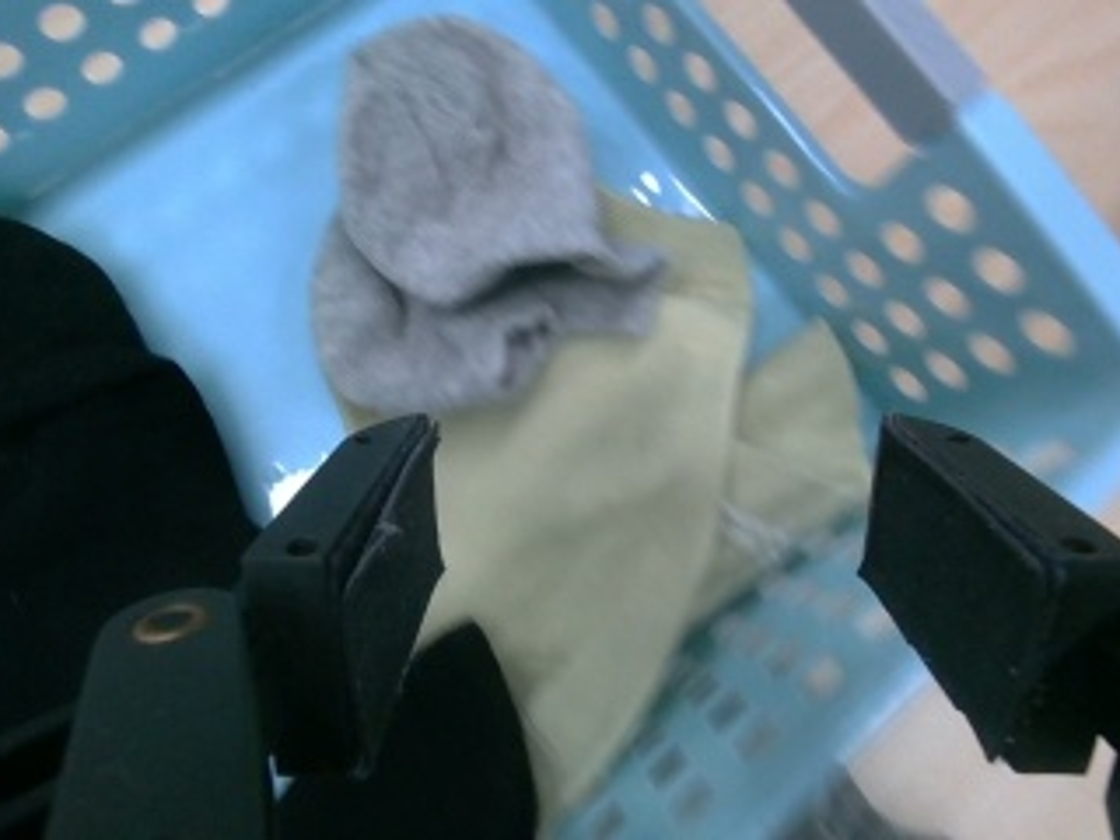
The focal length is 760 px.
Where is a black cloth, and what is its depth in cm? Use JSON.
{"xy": [43, 502], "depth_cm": 16.3}
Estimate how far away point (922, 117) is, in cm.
13.8
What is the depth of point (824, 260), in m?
0.18
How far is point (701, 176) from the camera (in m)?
0.20
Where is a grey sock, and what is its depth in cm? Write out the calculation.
Position in the image: (470, 267)
Endpoints: (319, 271), (587, 150)
Apparent size = sqrt((587 - 319)^2 + (271 - 150)^2) = 294 px
Real size ≈ 6.6 cm
Depth = focal length * real size / apparent size = 760 * 6.6 / 294 = 17.1 cm
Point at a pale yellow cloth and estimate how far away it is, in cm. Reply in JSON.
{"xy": [593, 474], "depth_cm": 18.4}
